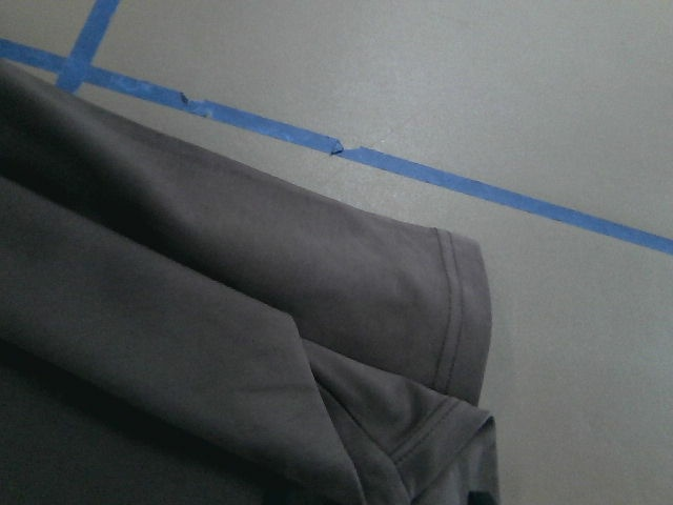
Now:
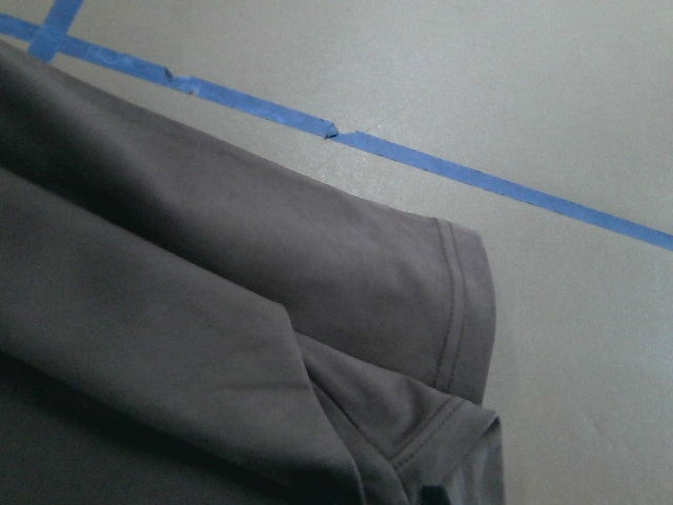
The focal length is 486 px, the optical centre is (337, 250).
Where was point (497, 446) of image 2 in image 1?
[492, 443]
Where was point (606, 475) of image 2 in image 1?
[600, 471]
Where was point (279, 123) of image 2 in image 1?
[287, 142]
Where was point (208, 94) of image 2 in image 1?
[222, 116]
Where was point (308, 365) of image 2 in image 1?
[314, 369]
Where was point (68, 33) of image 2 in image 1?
[92, 63]
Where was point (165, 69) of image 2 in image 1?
[181, 94]
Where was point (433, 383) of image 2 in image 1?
[432, 384]
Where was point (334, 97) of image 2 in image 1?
[340, 114]
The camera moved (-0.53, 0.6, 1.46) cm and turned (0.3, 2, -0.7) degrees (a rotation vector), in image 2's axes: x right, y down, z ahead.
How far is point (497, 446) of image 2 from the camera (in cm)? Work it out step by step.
In image 1: (492, 443)
Lens distortion: small
Without the rotation = (492, 443) rotated by (-0.3, -2, 0.7) degrees = (471, 446)
Parallax in x = 471 - 497 = -26 px
Pixels from centre = 471 - 337 = 134 px
Depth = (focal length * move right - pixels from centre * move ahead) / parallax = (486 * (-0.53) - 134 * 1.46) / (-26) = (-257.58 - 195.64) / (-26) = -453.22 / (-26) = 17.4 cm
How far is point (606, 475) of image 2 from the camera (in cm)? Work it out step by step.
In image 1: (600, 471)
Lens distortion: small
Without the rotation = (600, 471) rotated by (-0.3, -2, 0.7) degrees = (576, 473)
Parallax in x = 576 - 606 = -30 px
Pixels from centre = 576 - 337 = 239 px
Depth = (focal length * move right - pixels from centre * move ahead) / parallax = (486 * (-0.53) - 239 * 1.46) / (-30) = (-257.58 - 348.94) / (-30) = -606.52 / (-30) = 20.2 cm
